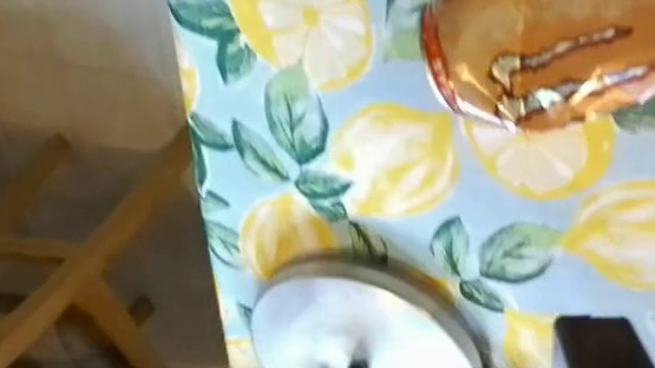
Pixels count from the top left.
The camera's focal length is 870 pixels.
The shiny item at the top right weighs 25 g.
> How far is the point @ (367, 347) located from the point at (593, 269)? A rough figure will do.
Roughly 15cm.
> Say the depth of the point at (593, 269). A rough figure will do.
44cm, roughly.
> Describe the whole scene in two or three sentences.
A light blue cloth printed with yellow lemons and green leaves covers a surface, with a shiny orange item at the top right and a round, whitish object at the bottom. A black object pokes in at the bottom right corner. To the left, past the edge of the cloth, are wooden bars in a dim area.
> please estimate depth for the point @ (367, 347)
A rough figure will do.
Depth: 52cm.
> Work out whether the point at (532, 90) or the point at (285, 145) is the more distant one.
The point at (285, 145) lies farther out.
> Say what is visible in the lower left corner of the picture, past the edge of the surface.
crossed wooden bars
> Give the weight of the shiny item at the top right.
25 g
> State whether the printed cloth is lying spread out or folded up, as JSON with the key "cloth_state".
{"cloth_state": "spread out"}
